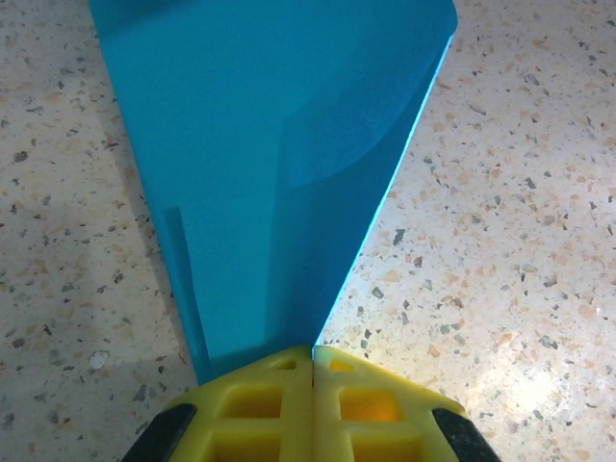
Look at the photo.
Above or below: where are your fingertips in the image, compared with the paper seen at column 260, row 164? below
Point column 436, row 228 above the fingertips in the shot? yes
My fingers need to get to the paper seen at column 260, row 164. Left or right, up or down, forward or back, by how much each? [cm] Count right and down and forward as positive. -1.5, -4.1, 3.5
